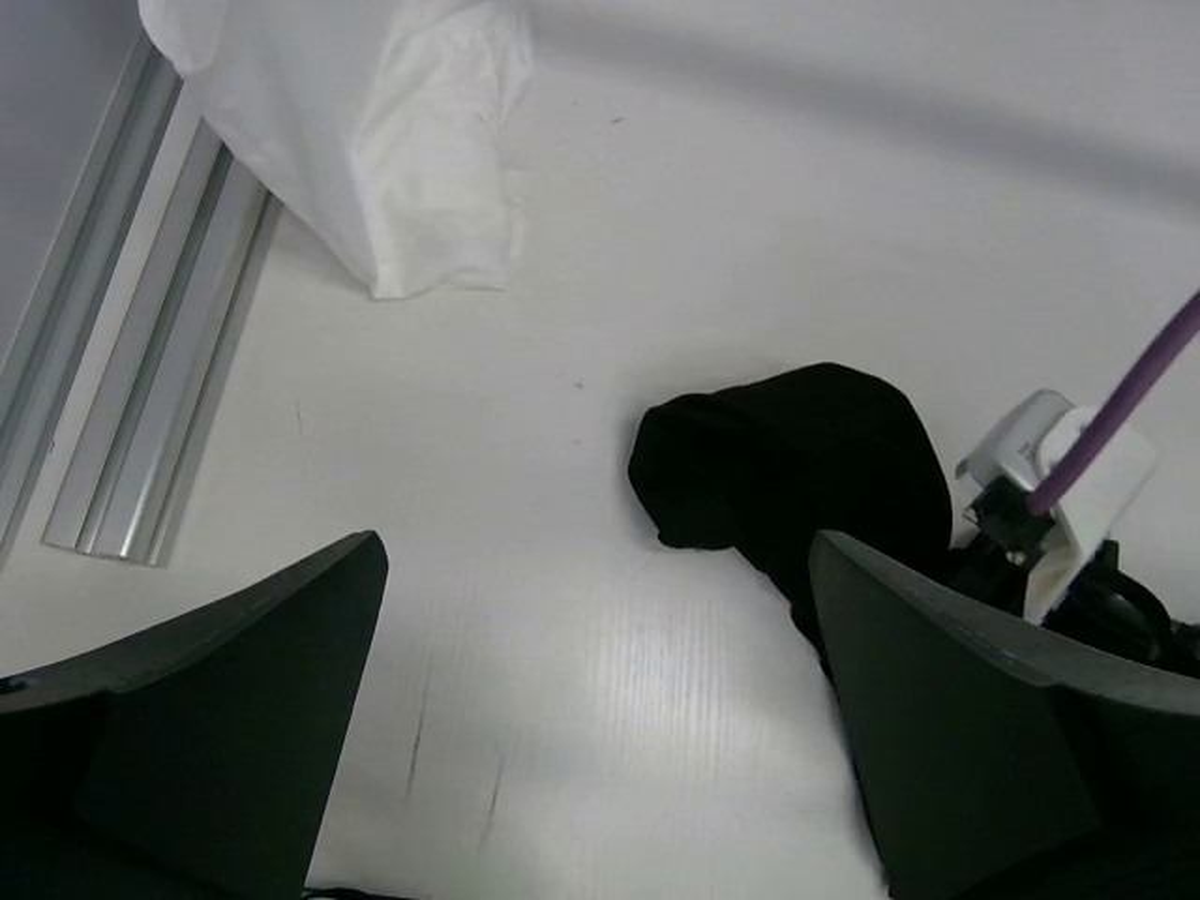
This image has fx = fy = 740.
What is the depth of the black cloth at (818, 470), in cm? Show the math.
True size: about 12.2 cm
Opposite edges: (722, 548), (907, 400)
Size in the image = sqrt((907 - 722)^2 + (548 - 400)^2) = 237 px
Distance = focal length * true size / size in the image = 740 * 12.2 / 237 = 38.1 cm
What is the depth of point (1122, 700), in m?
0.068
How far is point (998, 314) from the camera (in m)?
0.465
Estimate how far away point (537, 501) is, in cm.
39.4
